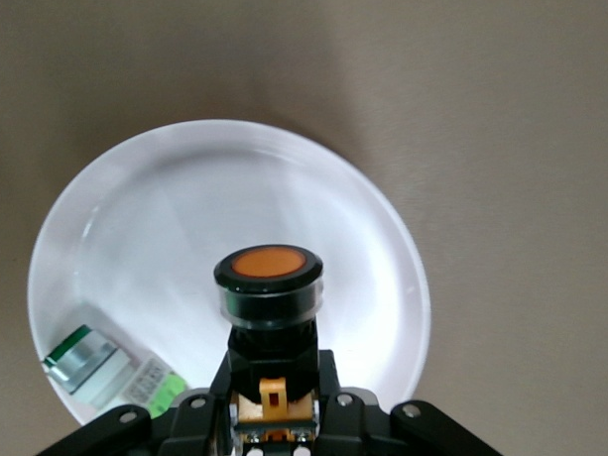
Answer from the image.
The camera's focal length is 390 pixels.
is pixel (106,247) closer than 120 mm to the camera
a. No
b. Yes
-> a
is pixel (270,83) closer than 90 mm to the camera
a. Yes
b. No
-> b
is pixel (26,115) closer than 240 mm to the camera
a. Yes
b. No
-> a
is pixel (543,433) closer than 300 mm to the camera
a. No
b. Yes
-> b
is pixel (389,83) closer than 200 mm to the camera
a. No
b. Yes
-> b
